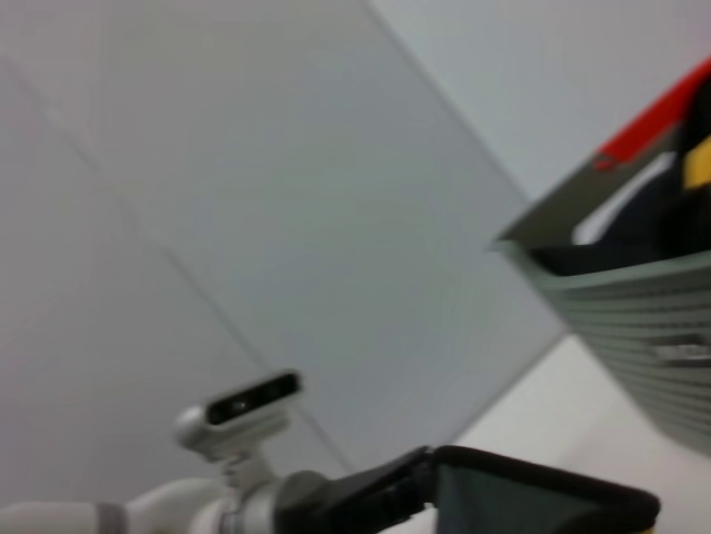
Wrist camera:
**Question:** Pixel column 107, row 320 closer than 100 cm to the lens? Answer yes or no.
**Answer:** Yes

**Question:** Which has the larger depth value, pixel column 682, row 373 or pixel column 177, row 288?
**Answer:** Pixel column 177, row 288

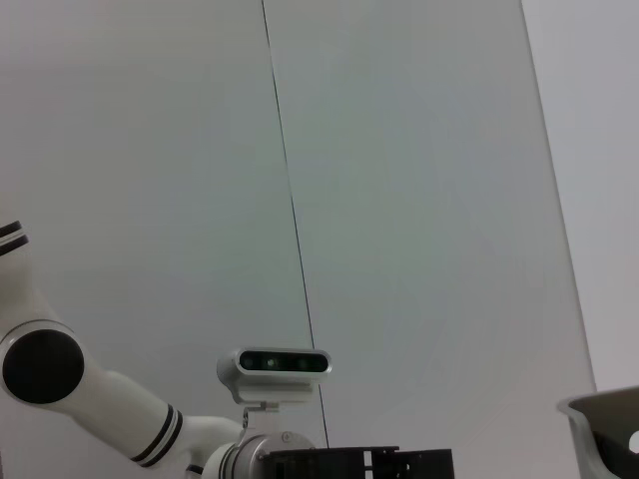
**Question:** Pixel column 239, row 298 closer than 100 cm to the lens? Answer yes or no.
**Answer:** Yes

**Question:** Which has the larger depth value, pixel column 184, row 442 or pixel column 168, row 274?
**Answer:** Pixel column 168, row 274

